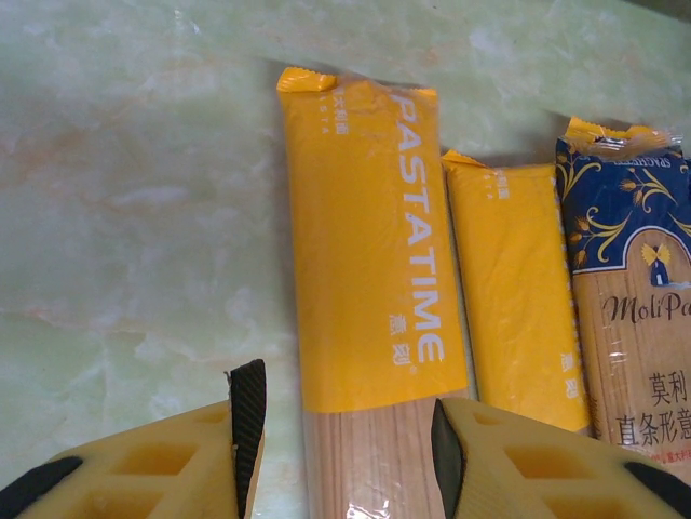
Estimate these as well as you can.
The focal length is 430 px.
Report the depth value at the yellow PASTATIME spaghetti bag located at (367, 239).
approximately 18.9 cm

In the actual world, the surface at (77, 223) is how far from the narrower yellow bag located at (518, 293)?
approximately 20.6 cm

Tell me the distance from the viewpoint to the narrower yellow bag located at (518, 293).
approximately 21.3 cm

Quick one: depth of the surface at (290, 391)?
approximately 19.6 cm

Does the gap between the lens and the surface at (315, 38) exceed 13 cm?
yes

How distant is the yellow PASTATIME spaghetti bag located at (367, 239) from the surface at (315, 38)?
approximately 12.0 cm

